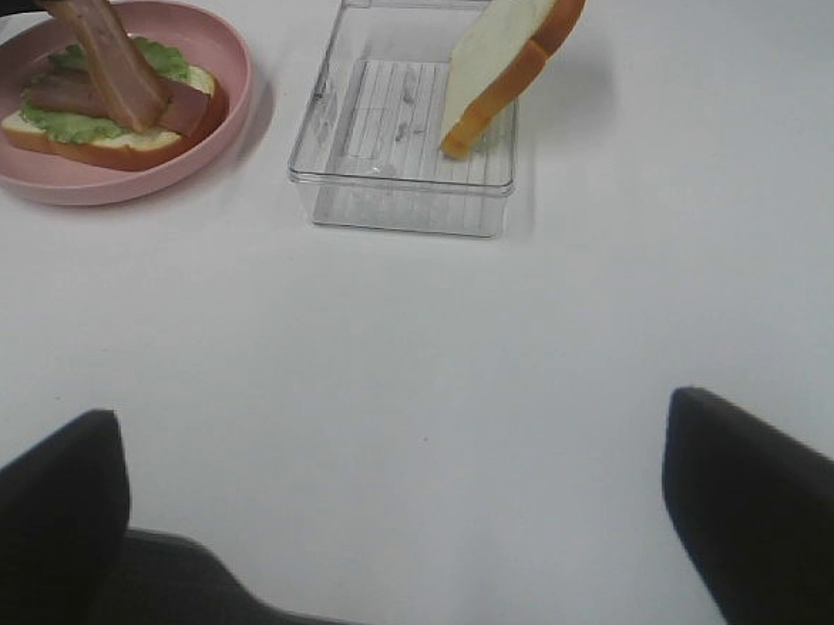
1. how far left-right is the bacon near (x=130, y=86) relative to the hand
Left by 15.8 cm
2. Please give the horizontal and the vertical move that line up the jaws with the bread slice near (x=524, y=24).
Right by 8.9 cm, up by 5.3 cm
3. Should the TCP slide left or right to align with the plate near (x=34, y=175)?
Left
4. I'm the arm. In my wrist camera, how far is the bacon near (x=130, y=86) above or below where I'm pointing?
Up by 1.3 cm
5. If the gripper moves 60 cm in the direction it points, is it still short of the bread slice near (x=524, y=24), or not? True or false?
False
